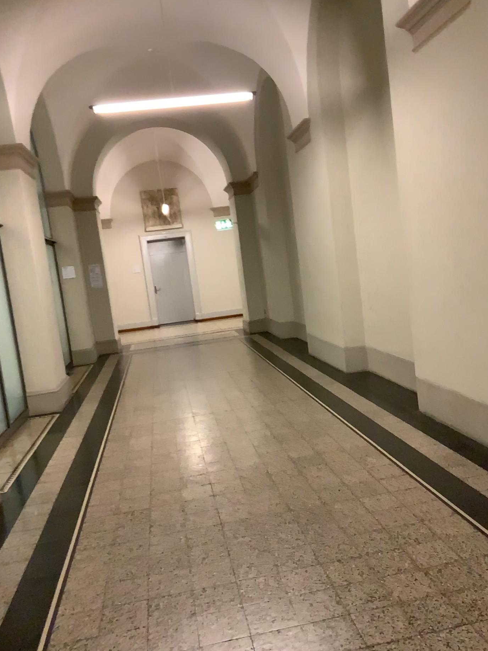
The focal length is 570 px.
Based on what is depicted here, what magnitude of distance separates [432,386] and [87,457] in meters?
2.80

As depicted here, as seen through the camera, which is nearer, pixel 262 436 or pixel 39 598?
pixel 39 598

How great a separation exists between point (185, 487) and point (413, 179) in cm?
286

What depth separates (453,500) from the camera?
10.2 ft

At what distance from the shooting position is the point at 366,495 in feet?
10.9

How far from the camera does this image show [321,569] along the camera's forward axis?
259 cm

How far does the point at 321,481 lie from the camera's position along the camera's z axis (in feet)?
11.8

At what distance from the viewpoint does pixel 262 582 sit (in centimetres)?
255

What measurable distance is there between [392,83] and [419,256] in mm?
1410

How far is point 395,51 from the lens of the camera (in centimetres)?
441

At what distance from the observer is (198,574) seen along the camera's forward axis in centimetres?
268

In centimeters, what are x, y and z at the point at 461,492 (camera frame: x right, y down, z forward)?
(122, 93, 318)

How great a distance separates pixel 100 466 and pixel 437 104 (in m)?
3.56

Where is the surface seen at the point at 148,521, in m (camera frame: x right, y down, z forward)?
(-0.56, 1.14, 3.30)

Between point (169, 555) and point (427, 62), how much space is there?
357cm

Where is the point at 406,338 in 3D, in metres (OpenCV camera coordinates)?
(1.41, 0.11, 4.94)

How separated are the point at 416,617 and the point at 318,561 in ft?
1.86

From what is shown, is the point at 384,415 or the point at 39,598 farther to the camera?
the point at 384,415

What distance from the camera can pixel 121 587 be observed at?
8.68ft

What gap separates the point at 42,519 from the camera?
3504 millimetres
